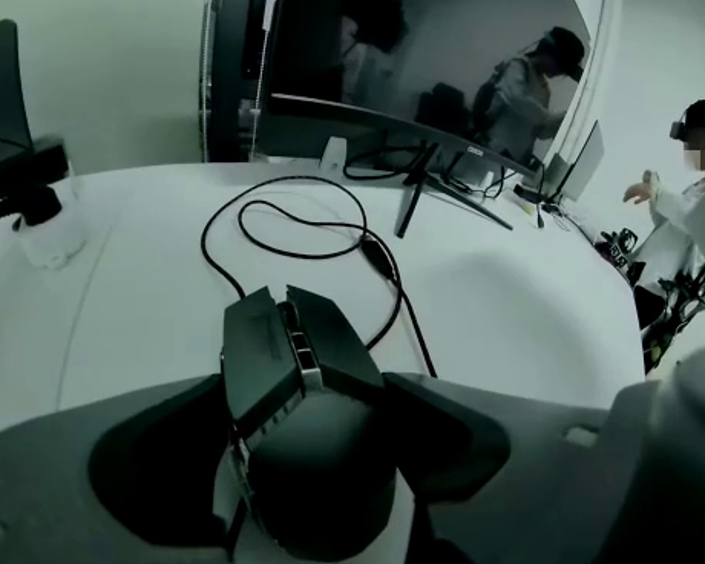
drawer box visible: No.
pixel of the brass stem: Not in the image.
can see the black computer mouse: Yes.
depth to point [193, 129]: 364 mm.
the white desk at [126, 322] or point [207, 126] in front: The white desk at [126, 322].
distance camera to point [181, 66]: 261 mm.
